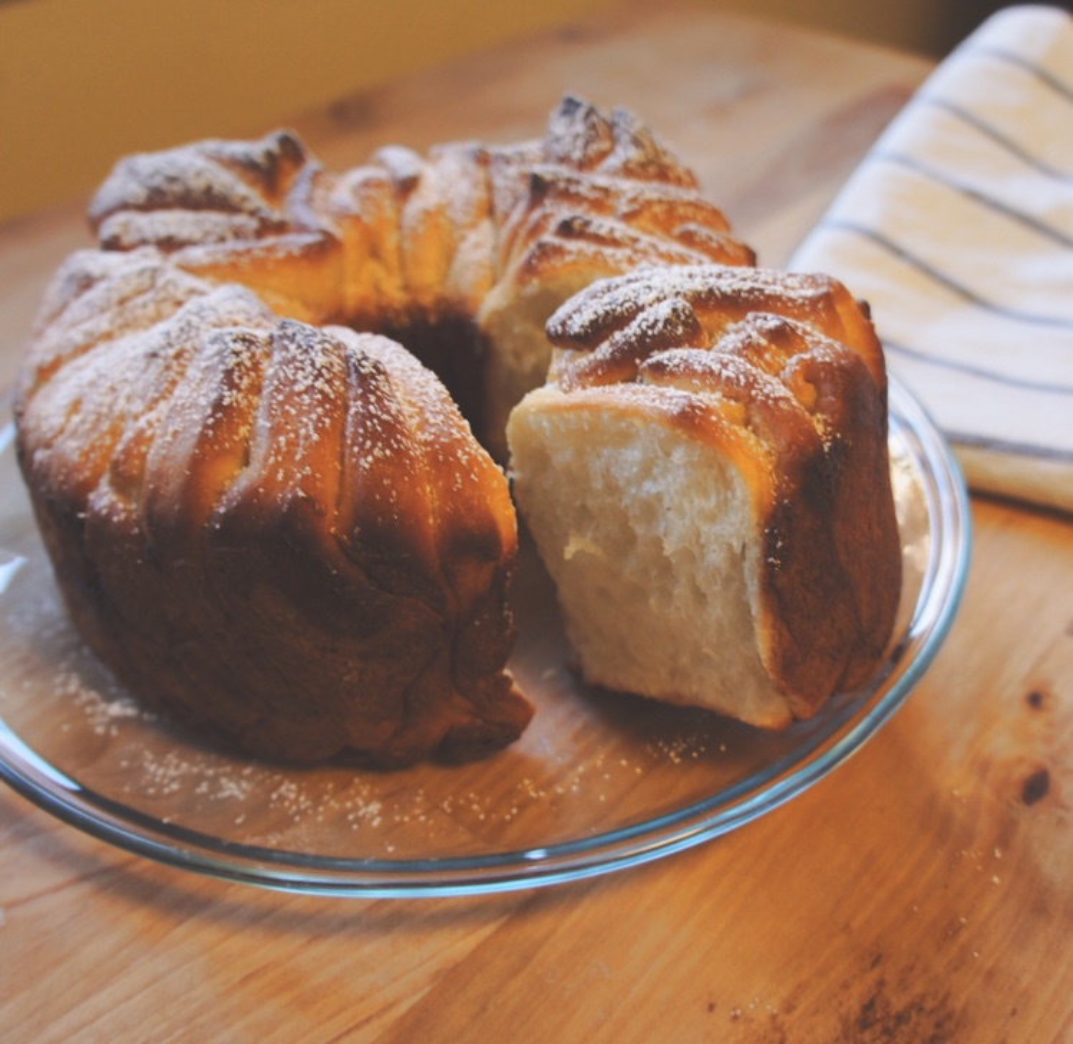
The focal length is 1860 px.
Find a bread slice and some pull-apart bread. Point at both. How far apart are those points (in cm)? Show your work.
Bread slice: at (715, 499), depth ≈ 50.9 cm
Pull-apart bread: at (324, 429), depth ≈ 50.7 cm
Offset in the image plane ≈ 10.8 cm
Depth offset = 50.9 − 50.7 = 0.2 cm
Straight-line distance = √(offset in the image plane² + depth offset²) = √(10.8² + 0.2²) = 10.8 cm
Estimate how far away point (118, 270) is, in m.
0.599
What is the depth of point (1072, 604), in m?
0.607
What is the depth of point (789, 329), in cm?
53.1
